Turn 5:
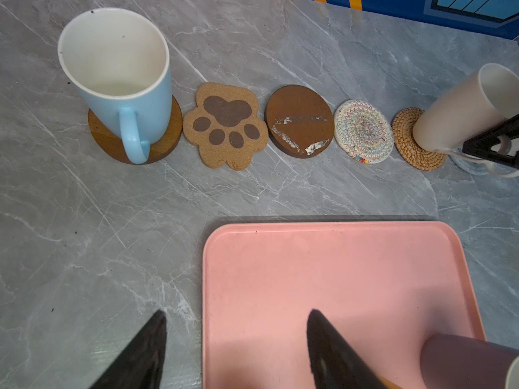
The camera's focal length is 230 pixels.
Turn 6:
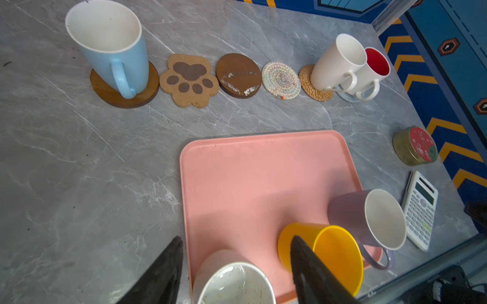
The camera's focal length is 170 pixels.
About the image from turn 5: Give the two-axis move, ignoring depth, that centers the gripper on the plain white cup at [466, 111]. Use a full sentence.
Aligning the claw with the plain white cup at [466, 111] in the gripper frame takes 297 millimeters to the right and 50 millimeters up.
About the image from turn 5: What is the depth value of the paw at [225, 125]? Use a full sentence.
The paw at [225, 125] has a depth from the camera of 310 millimeters.
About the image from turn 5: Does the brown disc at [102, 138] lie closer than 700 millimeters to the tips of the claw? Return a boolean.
True
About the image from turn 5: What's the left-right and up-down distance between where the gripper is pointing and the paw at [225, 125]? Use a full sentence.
The planar move that aligns the end effector with the paw at [225, 125] is 14 millimeters to the left and 29 millimeters up.
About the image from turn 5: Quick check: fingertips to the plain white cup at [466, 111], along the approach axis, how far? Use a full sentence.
Measured along the approach axis, the fingertips are short of the plain white cup at [466, 111] by 238 millimeters.
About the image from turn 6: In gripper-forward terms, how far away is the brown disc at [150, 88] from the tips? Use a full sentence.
Ignoring sideways offset, the brown disc at [150, 88] is ahead of the fingertips along the approach axis by 276 millimeters.
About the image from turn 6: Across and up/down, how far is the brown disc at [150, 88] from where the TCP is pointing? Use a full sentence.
To face the brown disc at [150, 88] head-on, the hand should translate 160 millimeters to the left and 39 millimeters up.
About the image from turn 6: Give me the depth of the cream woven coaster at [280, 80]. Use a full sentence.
The z-distance from the camera to the cream woven coaster at [280, 80] is 425 millimeters.
